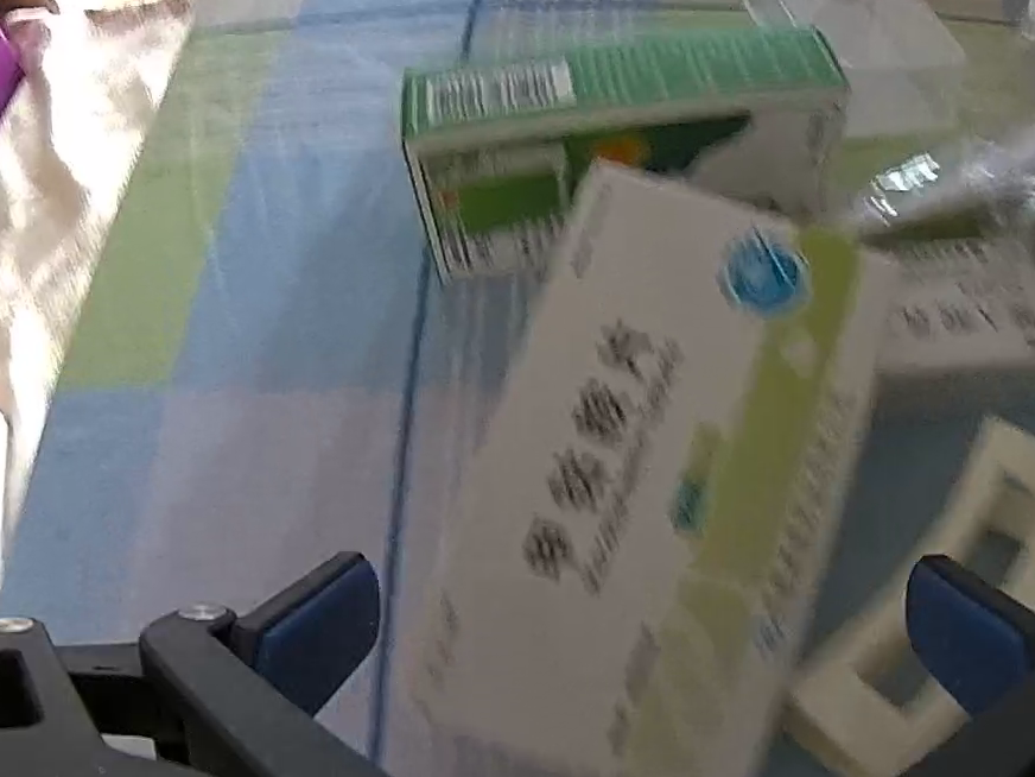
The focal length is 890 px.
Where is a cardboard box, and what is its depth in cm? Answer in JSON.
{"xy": [652, 494], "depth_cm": 17.1}
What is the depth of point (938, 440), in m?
0.223
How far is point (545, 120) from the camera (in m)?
0.212
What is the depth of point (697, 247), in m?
0.185
